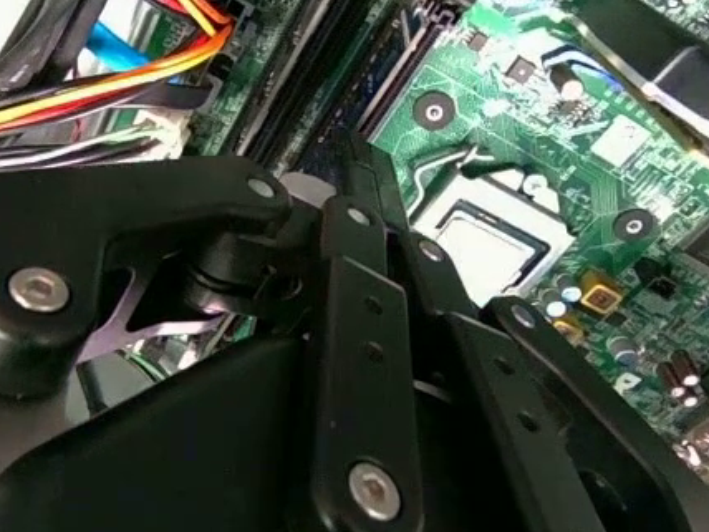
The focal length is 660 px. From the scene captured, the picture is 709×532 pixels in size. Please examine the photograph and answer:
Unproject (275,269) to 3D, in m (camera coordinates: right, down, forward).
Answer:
(-0.014, 0.001, 0.115)

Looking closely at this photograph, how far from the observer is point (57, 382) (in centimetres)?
7.4

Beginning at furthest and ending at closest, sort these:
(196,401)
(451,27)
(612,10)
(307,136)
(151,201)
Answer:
(307,136), (451,27), (612,10), (151,201), (196,401)

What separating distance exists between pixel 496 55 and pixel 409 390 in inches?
4.85

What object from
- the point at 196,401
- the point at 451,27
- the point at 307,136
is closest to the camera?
the point at 196,401

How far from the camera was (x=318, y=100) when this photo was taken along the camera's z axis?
0.592ft

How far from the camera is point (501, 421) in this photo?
0.286ft

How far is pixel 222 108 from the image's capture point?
0.611ft

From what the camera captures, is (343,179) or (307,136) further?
(307,136)

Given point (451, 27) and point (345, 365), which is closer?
point (345, 365)

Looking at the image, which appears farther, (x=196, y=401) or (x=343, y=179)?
(x=343, y=179)

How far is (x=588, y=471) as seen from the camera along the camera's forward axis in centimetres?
10.8

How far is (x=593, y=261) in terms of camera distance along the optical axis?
220mm

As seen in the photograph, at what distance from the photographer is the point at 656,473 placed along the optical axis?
10.1 cm

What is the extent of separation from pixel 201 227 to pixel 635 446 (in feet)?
0.246

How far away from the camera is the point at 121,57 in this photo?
14.1 centimetres

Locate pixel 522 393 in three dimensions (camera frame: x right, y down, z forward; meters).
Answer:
(0.023, 0.018, 0.095)

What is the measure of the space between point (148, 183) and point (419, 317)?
0.051m

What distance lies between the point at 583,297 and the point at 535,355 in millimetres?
108

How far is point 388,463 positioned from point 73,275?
42 millimetres

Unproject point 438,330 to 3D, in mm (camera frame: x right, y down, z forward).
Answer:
(13, 10, 109)

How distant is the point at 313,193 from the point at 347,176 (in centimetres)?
1.5

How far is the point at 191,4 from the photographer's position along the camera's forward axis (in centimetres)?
13.3
